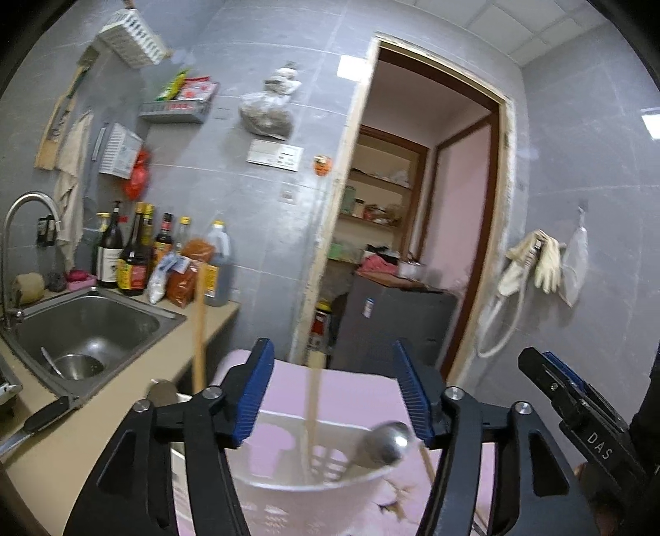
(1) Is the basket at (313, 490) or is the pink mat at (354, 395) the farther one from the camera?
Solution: the pink mat
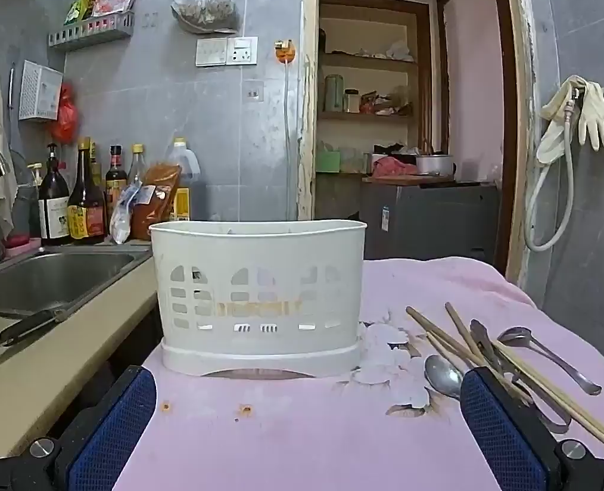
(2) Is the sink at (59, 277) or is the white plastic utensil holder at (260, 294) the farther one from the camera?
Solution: the sink
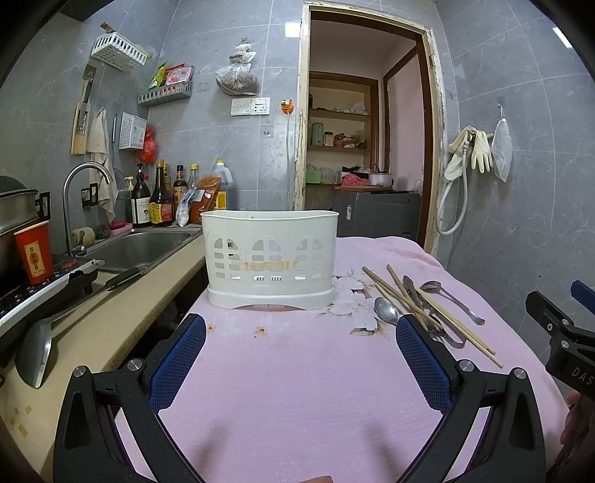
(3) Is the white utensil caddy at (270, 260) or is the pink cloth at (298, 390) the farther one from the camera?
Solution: the white utensil caddy
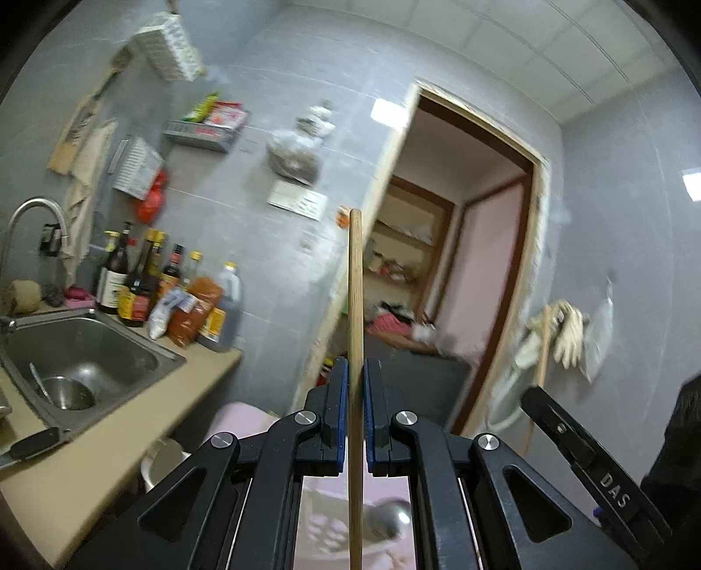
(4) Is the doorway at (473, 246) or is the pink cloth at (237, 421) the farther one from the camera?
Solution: the doorway
